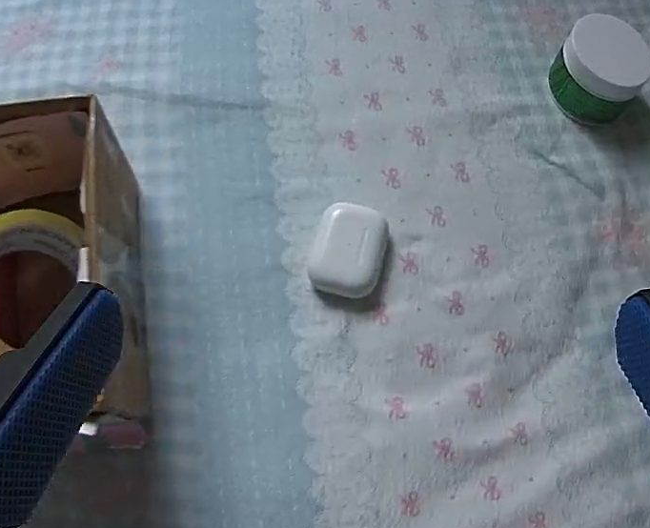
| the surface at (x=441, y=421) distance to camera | 331 mm |
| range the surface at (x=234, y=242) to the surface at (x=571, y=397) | 229 mm |
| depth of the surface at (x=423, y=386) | 338 mm |
